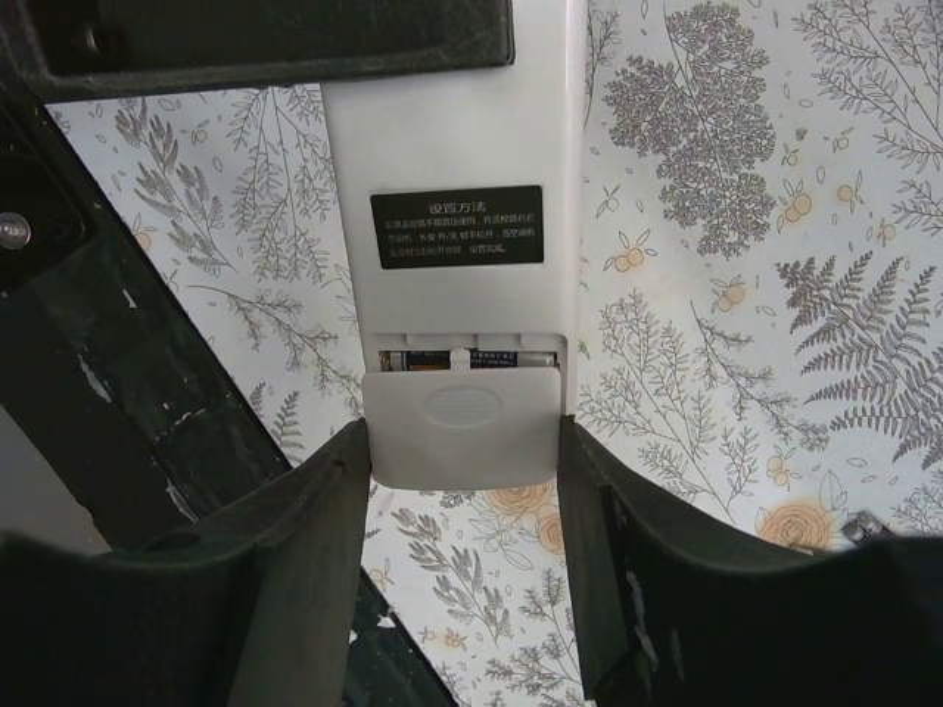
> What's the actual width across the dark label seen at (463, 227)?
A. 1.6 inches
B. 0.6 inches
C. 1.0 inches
B. 0.6 inches
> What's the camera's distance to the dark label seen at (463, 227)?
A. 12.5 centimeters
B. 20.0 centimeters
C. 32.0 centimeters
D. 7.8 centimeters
A. 12.5 centimeters
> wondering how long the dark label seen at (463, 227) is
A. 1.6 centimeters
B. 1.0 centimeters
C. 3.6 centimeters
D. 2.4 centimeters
C. 3.6 centimeters
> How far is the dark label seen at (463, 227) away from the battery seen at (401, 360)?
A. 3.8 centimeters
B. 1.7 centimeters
A. 3.8 centimeters
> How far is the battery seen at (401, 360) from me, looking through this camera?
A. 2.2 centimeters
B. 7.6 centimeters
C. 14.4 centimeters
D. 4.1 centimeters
C. 14.4 centimeters
